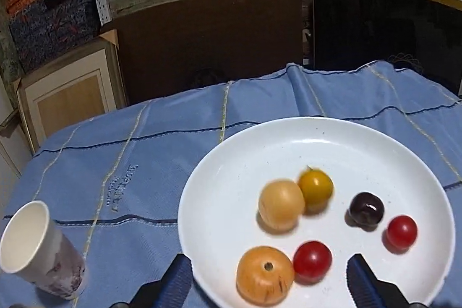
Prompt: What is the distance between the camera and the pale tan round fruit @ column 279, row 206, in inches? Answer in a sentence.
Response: The distance between the lens and the pale tan round fruit @ column 279, row 206 is 8.3 in.

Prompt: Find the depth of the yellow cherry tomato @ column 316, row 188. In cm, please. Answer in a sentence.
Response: From the lens, the yellow cherry tomato @ column 316, row 188 is about 22.4 cm away.

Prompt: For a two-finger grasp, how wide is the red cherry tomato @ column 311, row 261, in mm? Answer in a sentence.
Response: From the image, the width of the red cherry tomato @ column 311, row 261 is estimated at 30 mm.

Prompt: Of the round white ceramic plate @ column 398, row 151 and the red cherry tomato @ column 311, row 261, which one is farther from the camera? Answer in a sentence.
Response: Between the red cherry tomato @ column 311, row 261 and the round white ceramic plate @ column 398, row 151, the object deeper in the scene is the round white ceramic plate.

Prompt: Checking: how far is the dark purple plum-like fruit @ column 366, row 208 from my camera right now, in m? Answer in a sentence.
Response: From the lens, the dark purple plum-like fruit @ column 366, row 208 is about 0.215 m away.

